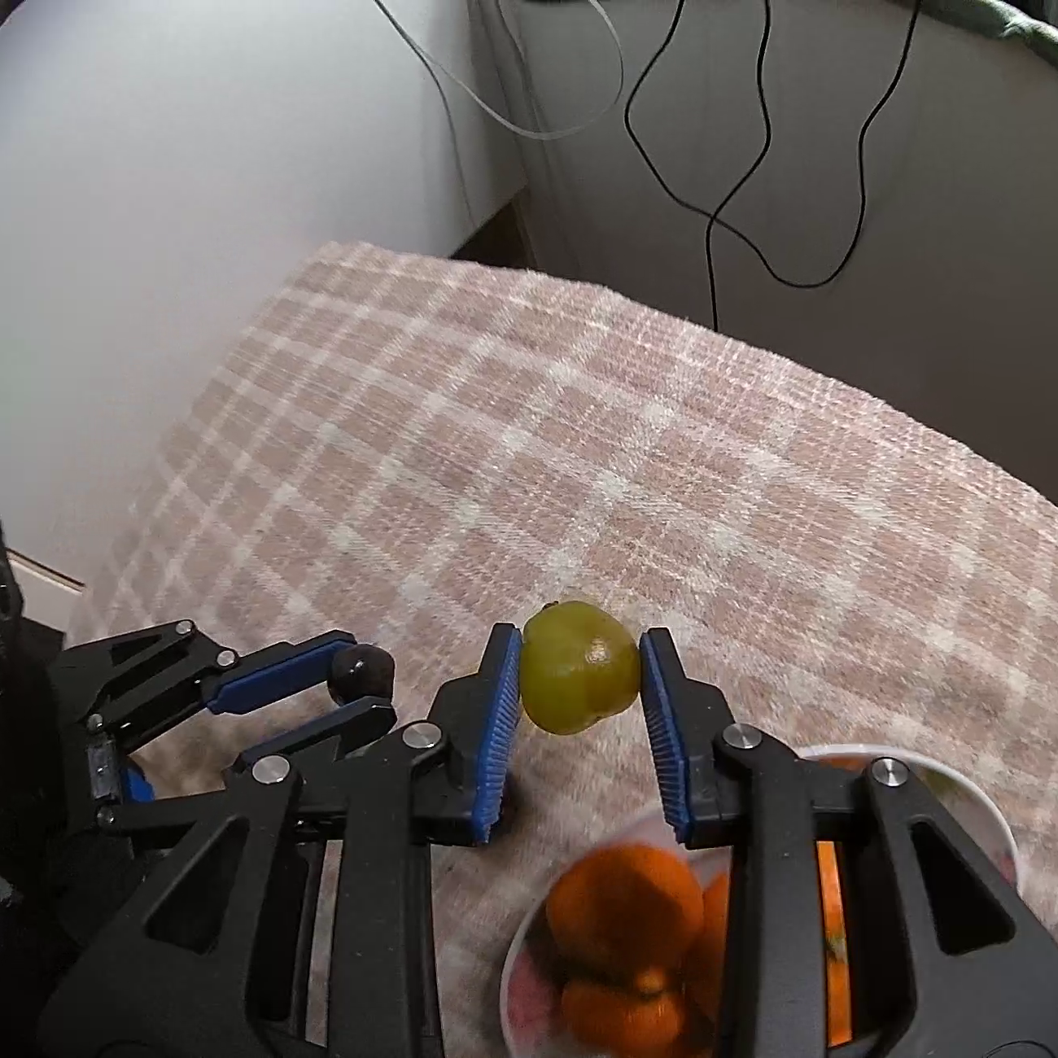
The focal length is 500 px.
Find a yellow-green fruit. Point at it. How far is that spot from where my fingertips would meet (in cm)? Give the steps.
Where the fingertips would meet: at (578, 652), depth: about 12.9 cm
Yellow-green fruit: at (578, 674), depth: about 11.2 cm
Forward = object depth - fingertip depth = 11.2 - 12.9 = -1.7 cm
Right of the fingertips: about 0.0 cm
Down from the fingertips: about 0.1 cm
Total distance = sqrt(forward^2 + right^2 + down^2) = sqrt((-1.7)^2 + 0.0^2 + 0.1^2) = 1.7 cm
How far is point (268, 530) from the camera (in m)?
0.219
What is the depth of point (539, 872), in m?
0.144
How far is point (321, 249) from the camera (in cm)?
31.6
